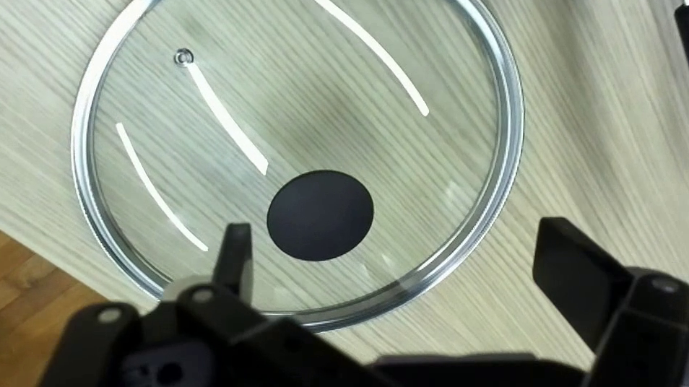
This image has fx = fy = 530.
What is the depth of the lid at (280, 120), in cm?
34.3
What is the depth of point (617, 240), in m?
0.417
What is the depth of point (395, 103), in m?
0.335
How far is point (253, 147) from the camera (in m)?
0.337
